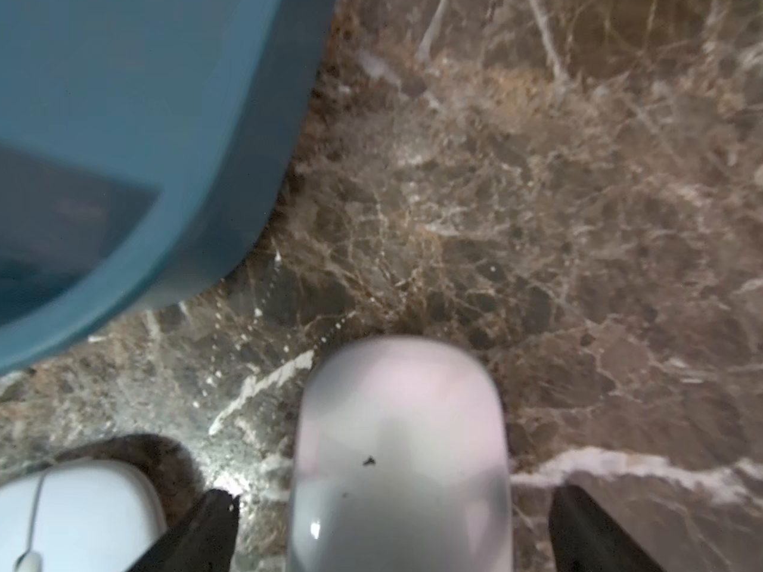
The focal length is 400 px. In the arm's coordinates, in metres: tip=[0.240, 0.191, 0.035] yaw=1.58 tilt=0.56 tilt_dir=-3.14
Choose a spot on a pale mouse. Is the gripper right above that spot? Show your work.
Pale mouse: pixel (402, 482)
Going straight down, the gripper lands at: (391, 508)
Error right in the image ~ 0.003 m
Error up in the image ~ 0.005 m
Image right, in the arm's axes = (cos(yaw), sin(yaw)) = (cos(1.58), sin(1.58)) = (-0.009, 1.000)
Image up, in the arm's axes = (-sin(yaw), cos(yaw)) = (-1.000, -0.009)
Move = error right * image right + error up * image up = 0.003 * (-0.009, 1.000) + 0.005 * (-1.000, -0.009) = (-0.005, 0.003) m
Goal = tip + move = (0.240, 0.191) + (-0.005, 0.003) = (0.235, 0.194) m
Length of the move = sqrt((-0.005)**2 + 0.003**2) = 0.006 m
Lined up (within 0.02 m)? 0.006 < 0.02, so yes
